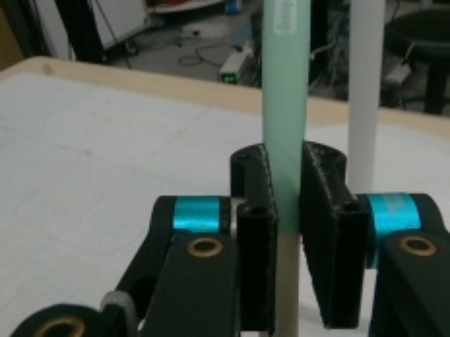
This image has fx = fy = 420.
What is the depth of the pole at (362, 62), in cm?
25.7
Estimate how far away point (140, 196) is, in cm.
37.9
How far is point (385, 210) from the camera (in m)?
0.080
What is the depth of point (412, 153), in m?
0.351
